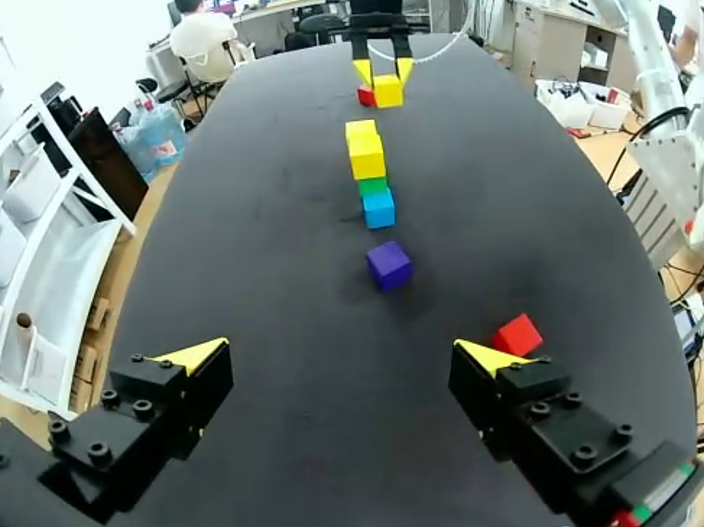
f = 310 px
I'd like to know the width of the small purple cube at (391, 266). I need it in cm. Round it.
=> ~4 centimeters
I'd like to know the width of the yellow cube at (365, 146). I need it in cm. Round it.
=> ~3 centimeters
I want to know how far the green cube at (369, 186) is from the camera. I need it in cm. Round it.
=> ~31 centimeters
